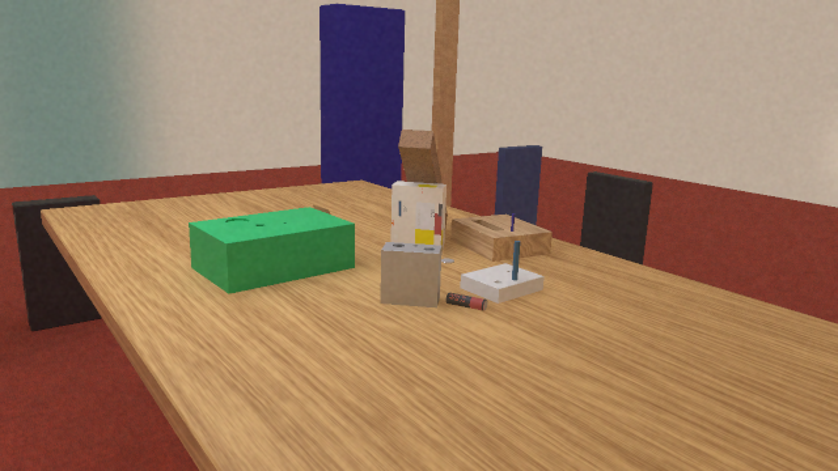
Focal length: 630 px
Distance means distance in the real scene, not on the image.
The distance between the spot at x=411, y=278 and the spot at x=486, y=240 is 241 millimetres.
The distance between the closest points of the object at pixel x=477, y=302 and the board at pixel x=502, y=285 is 25 millimetres.
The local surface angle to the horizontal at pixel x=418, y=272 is 90 degrees.
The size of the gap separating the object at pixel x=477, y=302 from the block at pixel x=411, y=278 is 10 millimetres.
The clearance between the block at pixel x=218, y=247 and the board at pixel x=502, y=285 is 166 millimetres.
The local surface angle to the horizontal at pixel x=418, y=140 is 48 degrees.
